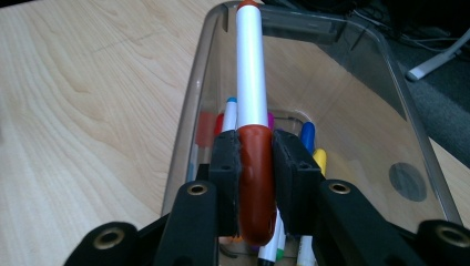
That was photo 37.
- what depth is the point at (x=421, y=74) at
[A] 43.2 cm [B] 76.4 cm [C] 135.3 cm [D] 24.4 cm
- [C] 135.3 cm
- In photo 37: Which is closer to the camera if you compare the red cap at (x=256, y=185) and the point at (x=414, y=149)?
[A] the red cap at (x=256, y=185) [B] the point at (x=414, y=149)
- [A] the red cap at (x=256, y=185)
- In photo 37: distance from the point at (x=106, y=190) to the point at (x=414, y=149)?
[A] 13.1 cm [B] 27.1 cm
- [B] 27.1 cm
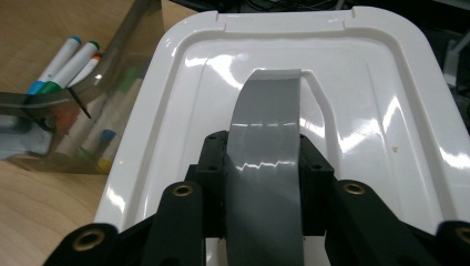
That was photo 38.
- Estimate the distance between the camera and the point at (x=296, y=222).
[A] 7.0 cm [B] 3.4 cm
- [A] 7.0 cm
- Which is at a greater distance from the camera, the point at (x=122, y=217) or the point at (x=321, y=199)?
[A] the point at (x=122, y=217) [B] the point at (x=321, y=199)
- [A] the point at (x=122, y=217)
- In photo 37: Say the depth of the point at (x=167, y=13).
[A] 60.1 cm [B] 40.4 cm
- [B] 40.4 cm
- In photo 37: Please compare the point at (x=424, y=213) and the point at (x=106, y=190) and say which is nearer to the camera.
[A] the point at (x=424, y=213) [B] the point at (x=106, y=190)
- [A] the point at (x=424, y=213)
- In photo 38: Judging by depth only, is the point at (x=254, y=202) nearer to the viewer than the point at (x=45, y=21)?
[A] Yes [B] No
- [A] Yes
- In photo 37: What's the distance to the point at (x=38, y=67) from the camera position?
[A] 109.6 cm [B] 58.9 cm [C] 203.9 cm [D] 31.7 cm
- [D] 31.7 cm
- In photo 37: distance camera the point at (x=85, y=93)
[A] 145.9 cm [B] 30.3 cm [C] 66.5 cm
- [B] 30.3 cm
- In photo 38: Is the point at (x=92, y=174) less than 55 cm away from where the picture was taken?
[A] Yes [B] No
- [A] Yes
